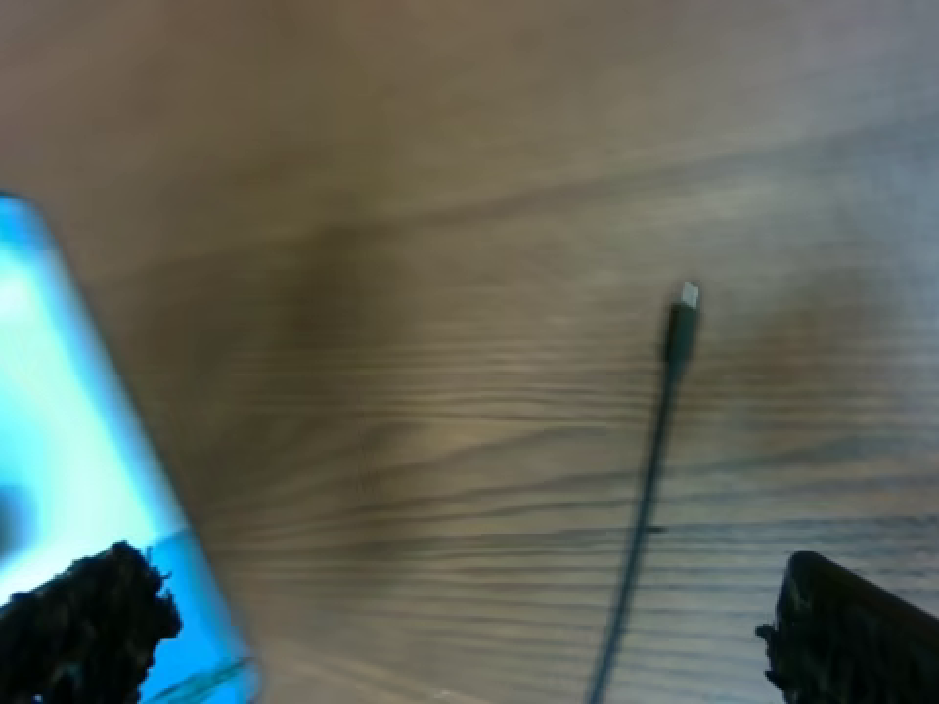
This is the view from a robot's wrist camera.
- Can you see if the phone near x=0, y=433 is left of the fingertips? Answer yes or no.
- Yes
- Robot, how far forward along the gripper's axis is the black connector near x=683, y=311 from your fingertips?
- 5.0 inches
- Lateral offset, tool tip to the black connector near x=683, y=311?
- Right by 2.7 inches
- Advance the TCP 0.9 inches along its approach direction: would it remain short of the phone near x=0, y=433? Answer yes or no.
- Yes
